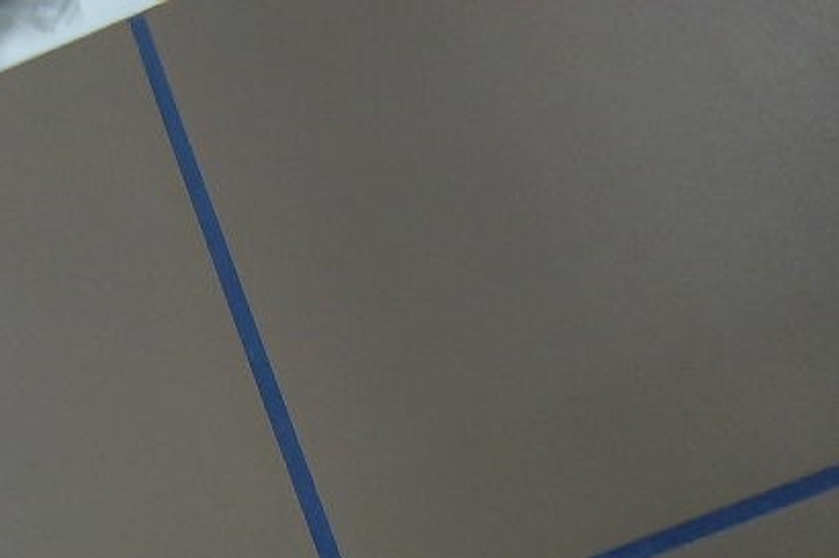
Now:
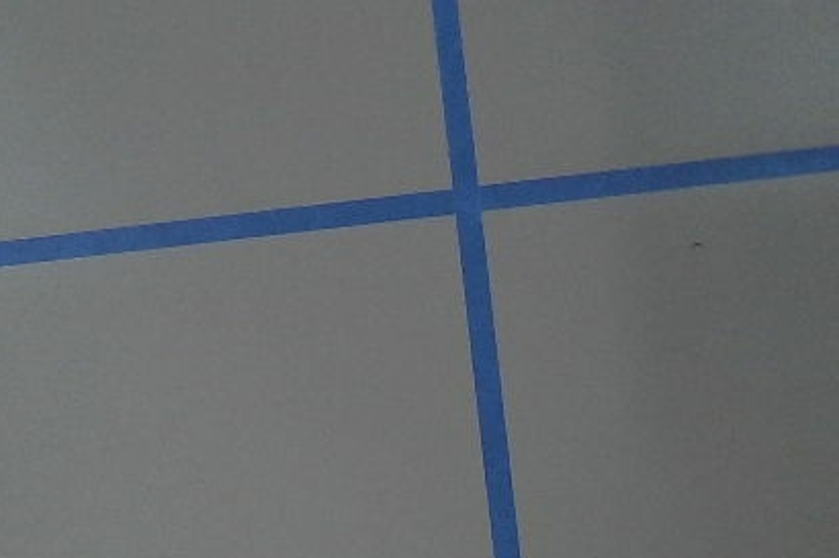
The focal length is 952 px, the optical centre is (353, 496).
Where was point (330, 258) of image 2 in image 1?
out of view
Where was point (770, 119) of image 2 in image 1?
[591, 528]
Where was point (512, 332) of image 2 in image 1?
out of view
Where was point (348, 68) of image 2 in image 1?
out of view
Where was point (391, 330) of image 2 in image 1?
out of view
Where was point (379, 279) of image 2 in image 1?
out of view
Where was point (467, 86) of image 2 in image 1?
out of view
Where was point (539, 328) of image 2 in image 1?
out of view
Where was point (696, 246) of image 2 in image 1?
out of view
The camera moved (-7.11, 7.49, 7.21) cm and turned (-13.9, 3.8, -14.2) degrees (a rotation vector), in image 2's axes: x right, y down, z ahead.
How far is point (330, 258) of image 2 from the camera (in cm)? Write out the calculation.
Match in image 1: out of view, so can't triangulate
Depth ≈ 36.3 cm
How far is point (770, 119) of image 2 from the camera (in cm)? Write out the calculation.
Match in image 1: (591, 528)
Lens distortion: small
Corrected for the turn = (591, 528) rotated by (13.9, -3.8, 14.2) degrees = (542, 348)
Parallax in y = 348 − 119 = 229 px
Pixels from centre = 348 − 496 = -148 px
Depth = (focal length × move down − pixels from centre × move ahead) / parallax = (952 × 7.49 − (-148) × 7.21) / 229 = (7130.48 − (-1067.08)) / 229 = 8197.56 / 229 = 35.8 cm
